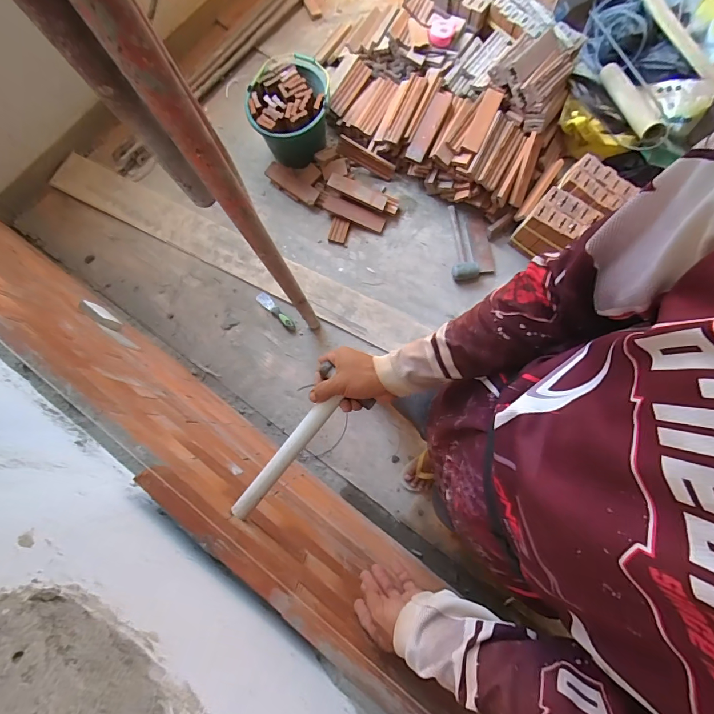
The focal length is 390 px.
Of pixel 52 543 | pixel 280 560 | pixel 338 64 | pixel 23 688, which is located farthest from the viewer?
pixel 338 64

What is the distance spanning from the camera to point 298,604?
17.13 inches

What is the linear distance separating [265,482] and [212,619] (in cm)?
17.9

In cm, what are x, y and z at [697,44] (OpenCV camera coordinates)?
(123.1, -113.0, 139.6)

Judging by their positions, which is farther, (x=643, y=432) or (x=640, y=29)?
(x=640, y=29)

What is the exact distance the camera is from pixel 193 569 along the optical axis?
1.383 ft

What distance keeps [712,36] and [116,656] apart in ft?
7.49

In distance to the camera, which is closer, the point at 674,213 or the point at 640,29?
the point at 674,213

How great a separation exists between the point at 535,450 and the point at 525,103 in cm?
139.4

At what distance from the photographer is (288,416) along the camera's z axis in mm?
1331

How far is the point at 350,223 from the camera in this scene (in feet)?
4.78

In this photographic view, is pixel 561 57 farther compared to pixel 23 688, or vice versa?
pixel 561 57

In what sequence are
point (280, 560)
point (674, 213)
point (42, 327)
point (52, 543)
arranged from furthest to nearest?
point (42, 327)
point (280, 560)
point (52, 543)
point (674, 213)

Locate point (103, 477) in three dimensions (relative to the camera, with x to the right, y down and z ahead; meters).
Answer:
(-0.305, 0.145, 0.463)

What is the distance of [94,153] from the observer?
4.914 ft

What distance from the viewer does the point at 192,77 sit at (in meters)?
1.49

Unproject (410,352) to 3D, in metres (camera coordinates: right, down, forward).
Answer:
(0.067, -0.006, 0.476)

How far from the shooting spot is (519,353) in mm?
430

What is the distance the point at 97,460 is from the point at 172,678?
0.30 metres

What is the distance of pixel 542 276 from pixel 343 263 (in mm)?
1096

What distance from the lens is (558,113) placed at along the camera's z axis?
1.34 meters

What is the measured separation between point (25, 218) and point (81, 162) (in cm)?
29.5

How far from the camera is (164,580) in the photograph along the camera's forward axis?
1.243 feet
